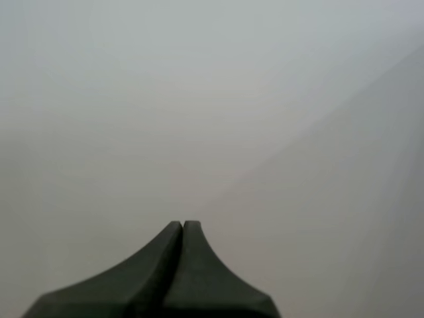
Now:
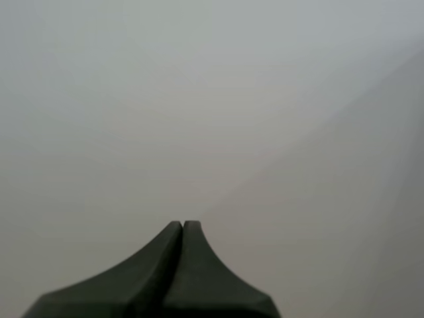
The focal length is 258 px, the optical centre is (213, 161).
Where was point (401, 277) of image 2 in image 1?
[405, 268]
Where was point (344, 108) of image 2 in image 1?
[351, 98]
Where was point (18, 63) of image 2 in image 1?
[17, 50]
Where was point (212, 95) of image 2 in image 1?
[215, 83]
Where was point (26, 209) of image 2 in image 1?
[28, 199]
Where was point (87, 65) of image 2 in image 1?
[88, 53]
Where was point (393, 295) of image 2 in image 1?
[396, 287]
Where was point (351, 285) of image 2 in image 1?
[354, 277]
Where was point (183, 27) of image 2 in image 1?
[186, 13]
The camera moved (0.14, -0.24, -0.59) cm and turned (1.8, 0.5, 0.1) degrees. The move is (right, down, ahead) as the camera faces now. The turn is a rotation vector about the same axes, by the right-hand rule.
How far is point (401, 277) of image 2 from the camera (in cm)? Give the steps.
Same point in image 1: (405, 268)
Lens distortion: small
Corrected for the turn = (405, 268) rotated by (-1.8, -0.5, -0.1) degrees = (404, 277)
Shift in x = 404 - 401 = 3 px, too small to triangulate
Depth by eye: about 43.0 cm
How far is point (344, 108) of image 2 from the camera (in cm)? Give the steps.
Same point in image 1: (351, 98)
Lens distortion: small
Corrected for the turn = (351, 98) rotated by (-1.8, -0.5, -0.1) degrees = (347, 107)
Shift in x = 347 - 344 = 3 px, too small to triangulate
Depth by eye: about 40.9 cm
